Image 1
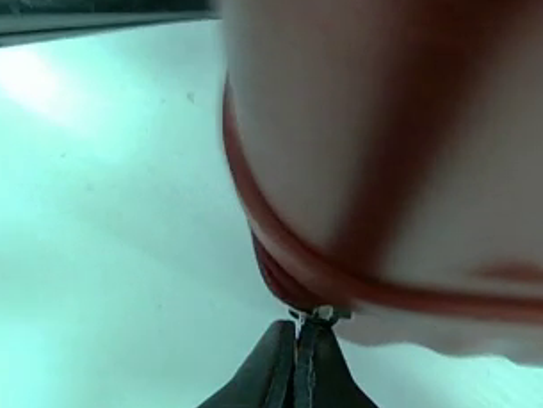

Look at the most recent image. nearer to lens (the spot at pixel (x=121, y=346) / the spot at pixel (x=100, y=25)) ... The spot at pixel (x=100, y=25).
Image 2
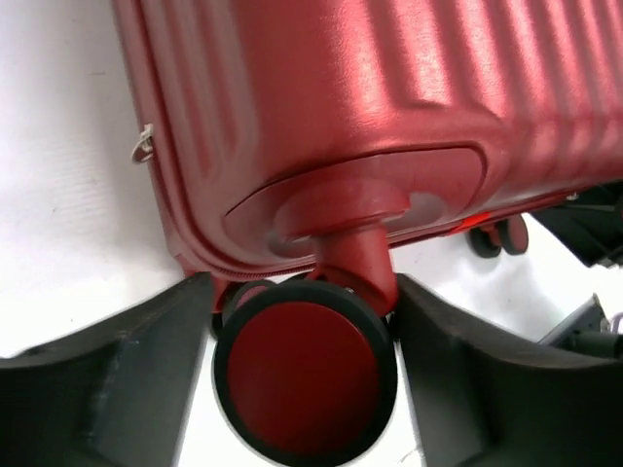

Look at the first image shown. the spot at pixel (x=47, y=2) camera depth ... 14.6 centimeters.
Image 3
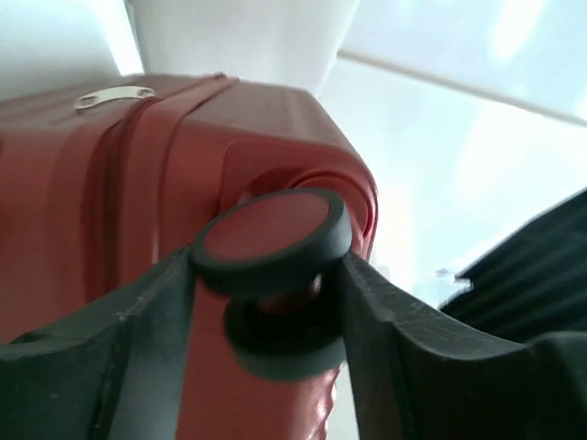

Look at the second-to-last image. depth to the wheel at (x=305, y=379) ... 11.1 centimeters.
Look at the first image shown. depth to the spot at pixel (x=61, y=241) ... 26.8 centimeters.
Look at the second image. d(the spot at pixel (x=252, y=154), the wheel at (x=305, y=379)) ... 6.8 centimeters.
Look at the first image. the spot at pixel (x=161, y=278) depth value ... 26.1 centimeters.
